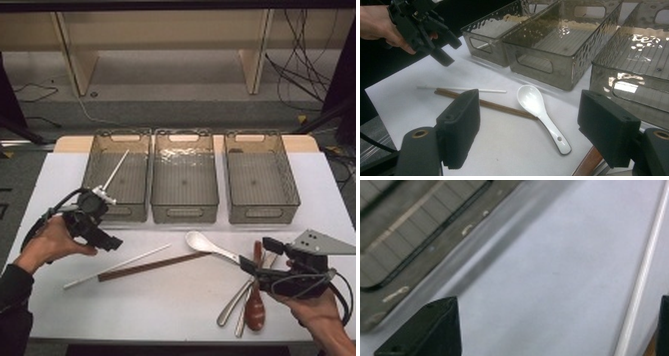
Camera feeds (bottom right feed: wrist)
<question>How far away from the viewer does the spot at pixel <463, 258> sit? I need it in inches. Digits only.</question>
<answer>6.8</answer>
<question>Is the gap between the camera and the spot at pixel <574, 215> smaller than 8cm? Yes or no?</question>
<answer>no</answer>
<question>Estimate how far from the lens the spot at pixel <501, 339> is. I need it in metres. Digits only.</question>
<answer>0.160</answer>
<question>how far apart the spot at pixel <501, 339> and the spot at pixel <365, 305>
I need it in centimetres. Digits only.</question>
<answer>7.2</answer>
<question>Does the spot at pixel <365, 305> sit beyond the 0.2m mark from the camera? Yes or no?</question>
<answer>no</answer>
